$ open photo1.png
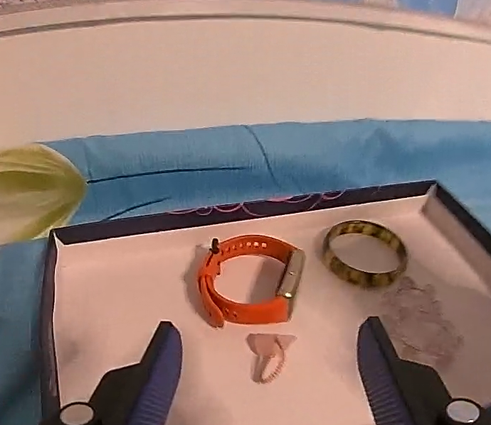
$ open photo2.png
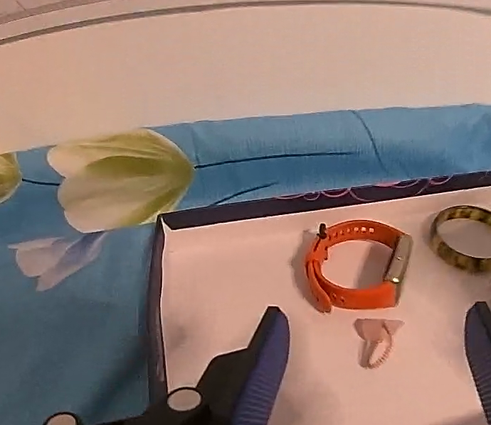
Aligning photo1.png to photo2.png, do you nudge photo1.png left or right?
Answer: Right
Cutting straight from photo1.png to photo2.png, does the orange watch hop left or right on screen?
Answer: Right
